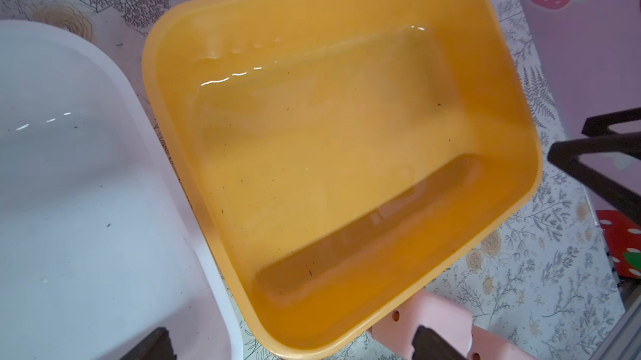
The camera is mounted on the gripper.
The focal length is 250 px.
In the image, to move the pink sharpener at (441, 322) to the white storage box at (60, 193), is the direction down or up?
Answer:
up
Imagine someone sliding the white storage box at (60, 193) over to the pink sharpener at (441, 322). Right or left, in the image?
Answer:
right
